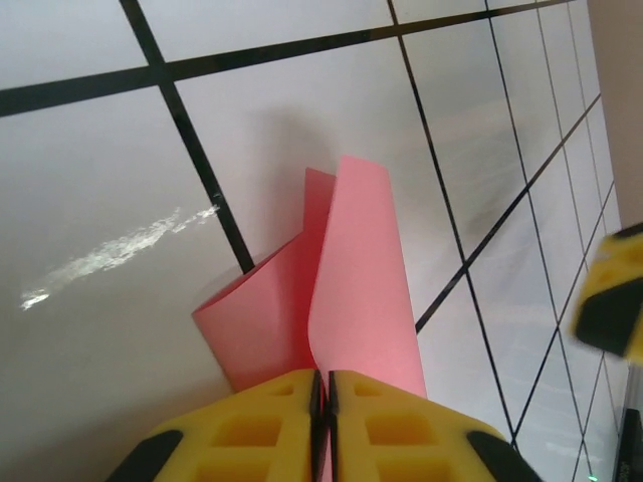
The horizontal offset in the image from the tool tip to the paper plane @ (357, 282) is 0.9 centimetres right.
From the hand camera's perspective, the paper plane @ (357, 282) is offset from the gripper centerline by 1.1 centimetres up.
